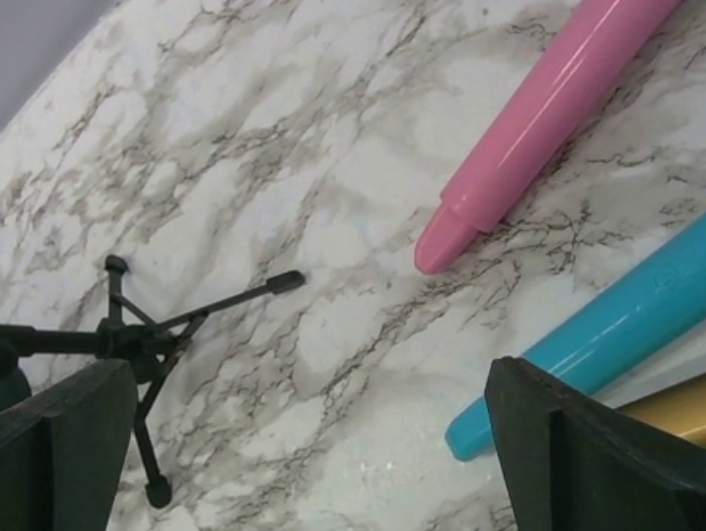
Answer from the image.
depth at point (176, 273): 46.5 cm
lens-to-point (507, 90) distance: 33.3 cm
measured depth of point (112, 394): 13.1 cm
real distance point (176, 273) to point (615, 187): 30.9 cm
camera depth of point (220, 88): 46.4 cm
depth to point (370, 77): 38.5 cm
depth of point (615, 187): 29.4 cm
